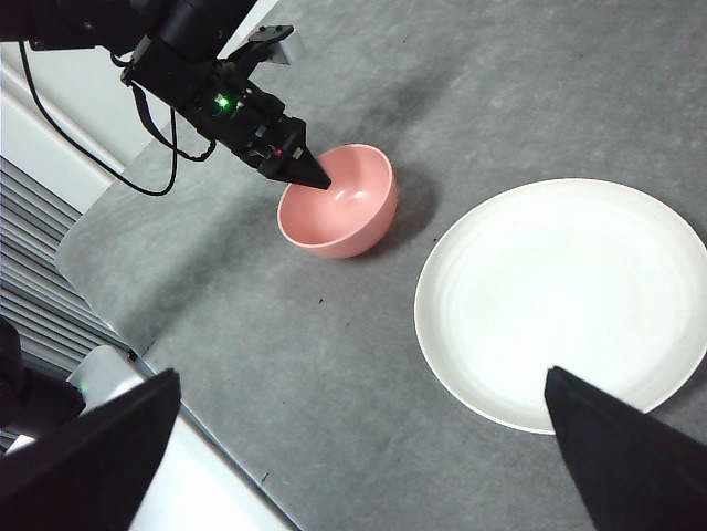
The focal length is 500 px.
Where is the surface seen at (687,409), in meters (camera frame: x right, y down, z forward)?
(0.198, 0.089, 0.303)

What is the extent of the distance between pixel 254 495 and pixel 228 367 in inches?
4.79

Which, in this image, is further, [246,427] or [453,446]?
[246,427]

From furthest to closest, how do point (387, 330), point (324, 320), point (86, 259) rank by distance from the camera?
1. point (86, 259)
2. point (324, 320)
3. point (387, 330)

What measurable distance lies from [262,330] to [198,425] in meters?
0.114

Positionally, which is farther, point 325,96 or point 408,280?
point 325,96

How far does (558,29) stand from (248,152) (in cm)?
35.1

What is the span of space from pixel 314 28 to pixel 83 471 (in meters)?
0.782

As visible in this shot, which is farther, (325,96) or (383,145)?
(325,96)

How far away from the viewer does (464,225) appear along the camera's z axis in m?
0.418

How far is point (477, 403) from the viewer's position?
0.345m

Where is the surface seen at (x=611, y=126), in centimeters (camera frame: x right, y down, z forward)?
(21.5, -11.9, 43.3)

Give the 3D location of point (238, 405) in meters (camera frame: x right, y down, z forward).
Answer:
(-0.113, 0.128, 0.453)

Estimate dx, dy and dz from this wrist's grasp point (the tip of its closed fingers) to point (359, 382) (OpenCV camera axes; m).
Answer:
(-0.003, 0.068, 0.289)

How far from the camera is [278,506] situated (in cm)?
38.8

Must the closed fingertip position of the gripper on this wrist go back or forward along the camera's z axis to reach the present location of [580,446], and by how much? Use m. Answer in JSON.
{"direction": "back", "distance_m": 0.018}

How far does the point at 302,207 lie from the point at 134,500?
41.6 centimetres

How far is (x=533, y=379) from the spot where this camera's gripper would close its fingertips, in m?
0.258

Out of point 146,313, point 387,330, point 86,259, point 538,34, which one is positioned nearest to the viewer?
point 387,330

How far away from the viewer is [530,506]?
1.029 ft

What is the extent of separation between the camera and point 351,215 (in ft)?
1.683

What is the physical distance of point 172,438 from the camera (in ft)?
1.656

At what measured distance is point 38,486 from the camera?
7.7cm

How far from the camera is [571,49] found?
1.647ft

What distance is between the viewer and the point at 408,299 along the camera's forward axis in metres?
0.433

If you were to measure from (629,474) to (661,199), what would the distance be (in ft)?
1.152

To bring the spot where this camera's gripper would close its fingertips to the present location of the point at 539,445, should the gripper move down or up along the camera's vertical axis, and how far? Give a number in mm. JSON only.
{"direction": "down", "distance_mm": 90}
